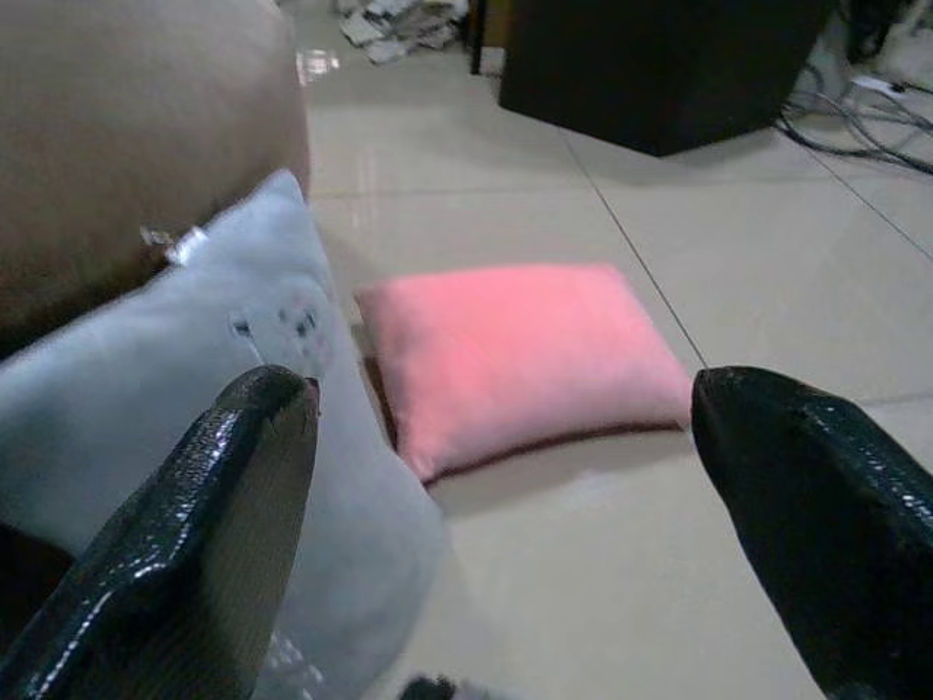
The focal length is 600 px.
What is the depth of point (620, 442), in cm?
68.2
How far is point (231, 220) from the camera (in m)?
0.377
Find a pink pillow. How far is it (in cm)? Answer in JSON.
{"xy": [500, 358], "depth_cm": 62.0}
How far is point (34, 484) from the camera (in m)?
0.295
